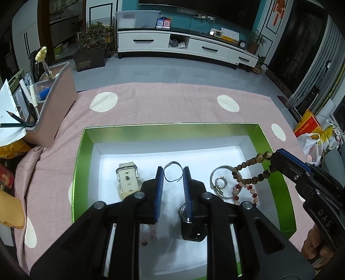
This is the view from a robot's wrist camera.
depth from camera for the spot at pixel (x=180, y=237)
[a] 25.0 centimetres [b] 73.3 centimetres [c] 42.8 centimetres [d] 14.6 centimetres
d
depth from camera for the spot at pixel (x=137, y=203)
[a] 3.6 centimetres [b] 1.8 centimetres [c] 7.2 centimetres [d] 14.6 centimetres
c
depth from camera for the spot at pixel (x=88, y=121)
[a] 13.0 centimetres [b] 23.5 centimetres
b
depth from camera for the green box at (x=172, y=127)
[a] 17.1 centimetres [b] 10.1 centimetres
a
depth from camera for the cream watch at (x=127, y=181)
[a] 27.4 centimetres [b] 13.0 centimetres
b
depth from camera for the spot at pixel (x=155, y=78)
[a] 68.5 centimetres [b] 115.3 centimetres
b
